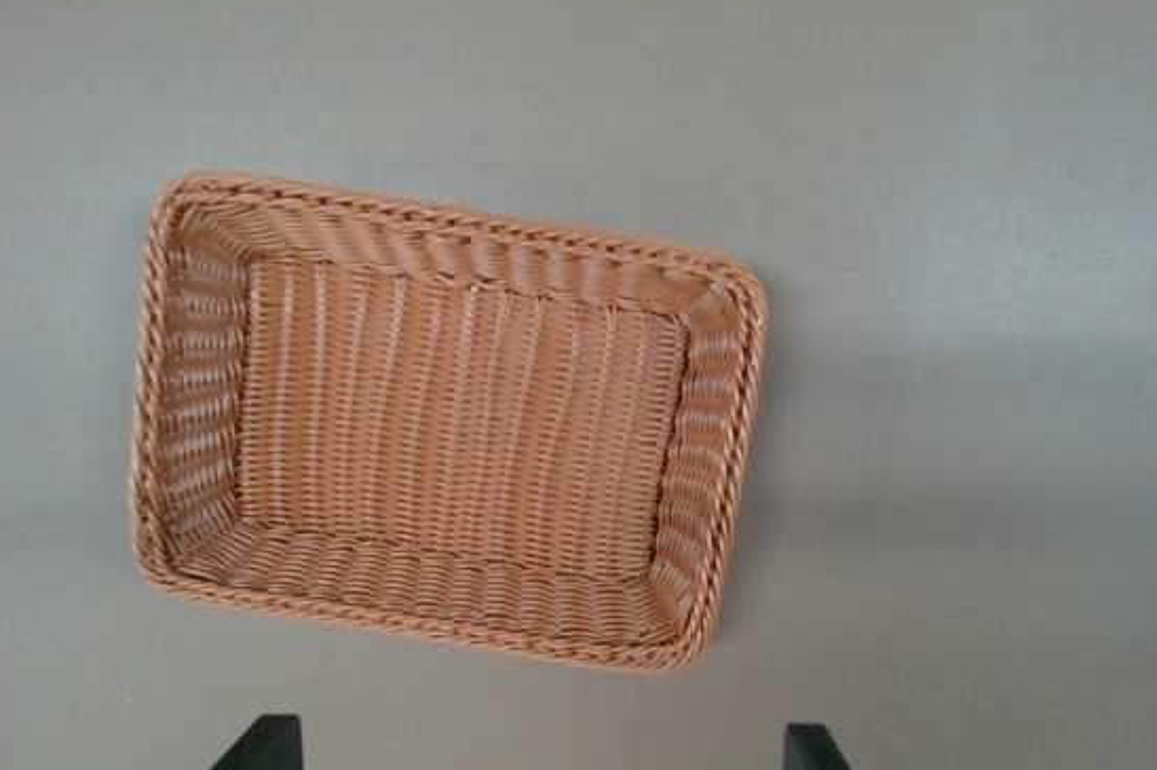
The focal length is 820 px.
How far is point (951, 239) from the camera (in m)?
0.504
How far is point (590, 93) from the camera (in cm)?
49.1
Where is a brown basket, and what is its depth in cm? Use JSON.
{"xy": [442, 422], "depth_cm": 52.2}
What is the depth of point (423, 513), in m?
0.532
